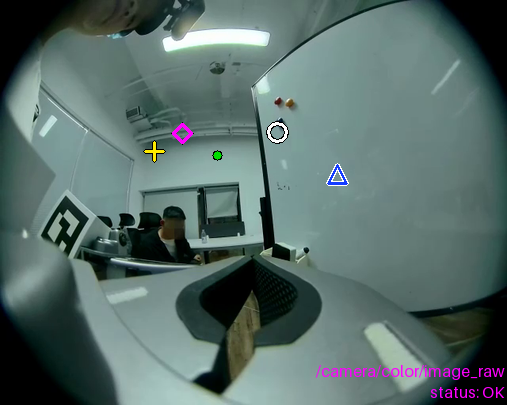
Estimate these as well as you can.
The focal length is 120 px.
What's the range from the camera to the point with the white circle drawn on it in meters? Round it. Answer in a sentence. It's about 0.36m away.
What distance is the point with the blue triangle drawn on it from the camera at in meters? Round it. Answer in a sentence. I'd estimate 0.23m.
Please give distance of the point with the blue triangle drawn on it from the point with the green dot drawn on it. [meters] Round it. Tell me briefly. Somewhere around 2.37m.
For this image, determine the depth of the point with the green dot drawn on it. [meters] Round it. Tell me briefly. Around 2.26m.
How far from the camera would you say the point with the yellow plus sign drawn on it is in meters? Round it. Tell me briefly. Looks like 2.06m.
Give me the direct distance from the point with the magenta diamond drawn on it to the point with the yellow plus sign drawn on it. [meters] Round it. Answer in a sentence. That's roughly 0.81m.
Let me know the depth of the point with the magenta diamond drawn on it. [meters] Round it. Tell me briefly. Roughly 1.95m from the viewpoint.
